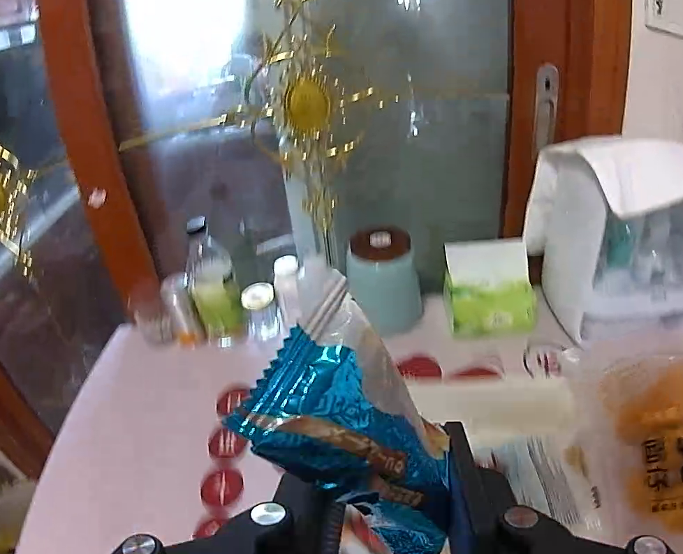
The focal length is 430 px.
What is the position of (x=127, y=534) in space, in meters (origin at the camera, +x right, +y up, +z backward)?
(-0.265, -0.291, -0.397)

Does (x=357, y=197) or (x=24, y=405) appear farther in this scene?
(x=24, y=405)

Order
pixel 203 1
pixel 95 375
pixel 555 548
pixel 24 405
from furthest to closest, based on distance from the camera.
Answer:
pixel 24 405 > pixel 95 375 > pixel 203 1 > pixel 555 548

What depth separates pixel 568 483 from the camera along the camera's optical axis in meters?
0.315

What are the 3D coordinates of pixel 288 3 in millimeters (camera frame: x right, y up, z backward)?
(-80, 373, -496)

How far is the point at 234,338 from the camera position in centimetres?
66.6

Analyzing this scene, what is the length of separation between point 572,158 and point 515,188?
0.164 m

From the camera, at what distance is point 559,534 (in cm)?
6.3

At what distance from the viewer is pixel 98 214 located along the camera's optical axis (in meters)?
0.627

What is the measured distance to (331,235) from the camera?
0.692 metres

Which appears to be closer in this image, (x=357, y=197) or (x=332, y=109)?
(x=332, y=109)

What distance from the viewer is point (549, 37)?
49.8 cm

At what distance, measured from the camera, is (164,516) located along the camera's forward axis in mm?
416

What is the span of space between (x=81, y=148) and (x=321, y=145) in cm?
38.1

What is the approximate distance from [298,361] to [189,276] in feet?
1.888

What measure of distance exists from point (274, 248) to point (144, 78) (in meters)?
0.351

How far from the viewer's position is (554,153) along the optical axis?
506mm

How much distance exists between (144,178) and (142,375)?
311mm

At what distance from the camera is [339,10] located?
506 mm

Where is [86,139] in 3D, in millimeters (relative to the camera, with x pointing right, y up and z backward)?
(-397, 222, -559)

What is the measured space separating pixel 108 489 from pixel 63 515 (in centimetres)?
8.3

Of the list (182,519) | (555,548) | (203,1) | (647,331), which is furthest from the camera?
(647,331)

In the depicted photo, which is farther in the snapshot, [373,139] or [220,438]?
[373,139]
